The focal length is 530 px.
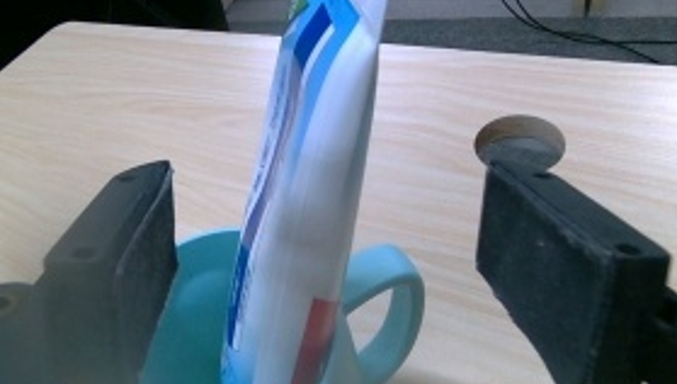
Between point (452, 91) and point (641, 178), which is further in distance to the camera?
point (452, 91)

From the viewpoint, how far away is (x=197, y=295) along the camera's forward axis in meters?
0.211

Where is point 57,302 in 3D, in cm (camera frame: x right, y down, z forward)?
(-3.8, 1.5, 6.7)

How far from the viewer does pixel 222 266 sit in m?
0.208

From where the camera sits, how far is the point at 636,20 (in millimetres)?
1380

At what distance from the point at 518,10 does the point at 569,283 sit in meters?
1.579

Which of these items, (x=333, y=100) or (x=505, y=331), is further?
(x=505, y=331)

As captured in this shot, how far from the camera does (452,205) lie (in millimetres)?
310

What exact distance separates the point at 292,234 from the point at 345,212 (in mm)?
13

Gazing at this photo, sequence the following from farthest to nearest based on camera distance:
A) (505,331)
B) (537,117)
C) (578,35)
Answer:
1. (578,35)
2. (537,117)
3. (505,331)

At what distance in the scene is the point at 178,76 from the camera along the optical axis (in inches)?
18.35

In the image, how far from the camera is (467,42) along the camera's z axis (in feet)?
4.868

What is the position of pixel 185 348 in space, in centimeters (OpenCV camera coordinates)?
(-6.3, 6.5, 21.5)

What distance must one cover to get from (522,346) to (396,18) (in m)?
1.522

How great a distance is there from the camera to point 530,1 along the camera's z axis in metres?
1.509

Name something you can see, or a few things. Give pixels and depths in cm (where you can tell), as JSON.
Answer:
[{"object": "toothpaste tube", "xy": [309, 176], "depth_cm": 11.5}, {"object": "teal mug", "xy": [379, 326]}]

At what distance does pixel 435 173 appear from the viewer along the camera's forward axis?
1.080 feet

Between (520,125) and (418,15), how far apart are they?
1.367 meters
